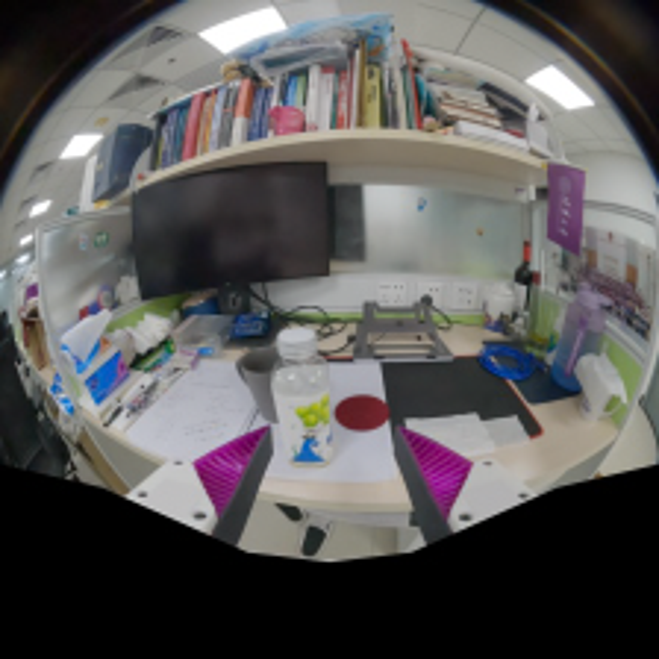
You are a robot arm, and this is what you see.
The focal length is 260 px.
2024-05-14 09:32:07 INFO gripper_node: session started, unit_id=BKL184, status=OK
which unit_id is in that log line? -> BKL184
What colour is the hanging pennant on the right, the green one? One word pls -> Purple
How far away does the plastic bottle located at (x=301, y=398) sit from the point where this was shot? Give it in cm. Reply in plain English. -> Its depth is about 24.0 centimetres.
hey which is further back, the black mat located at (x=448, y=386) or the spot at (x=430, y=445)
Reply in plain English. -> The black mat located at (x=448, y=386), by depth.
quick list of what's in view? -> A desk with a monitor, a clear bottle, a grey mug, a red disc, a black mat, papers, a laptop stand and blue cable, with a shelf of books above.
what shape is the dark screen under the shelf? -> a wide rectangle
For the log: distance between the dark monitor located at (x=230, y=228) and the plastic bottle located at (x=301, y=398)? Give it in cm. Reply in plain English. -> Somewhere around 52.6 centimetres.
